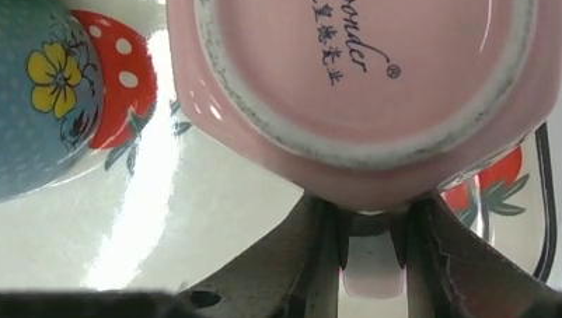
the depth at pixel (126, 201)?
(A) 117mm
(B) 243mm
(C) 56mm
(B) 243mm
Pixel (112, 226) — depth?
(A) 446mm
(B) 245mm
(C) 812mm
(B) 245mm
Determine whether pixel (522, 114) is positioned farther from the camera than pixel (88, 32).
(A) Yes
(B) No
(B) No
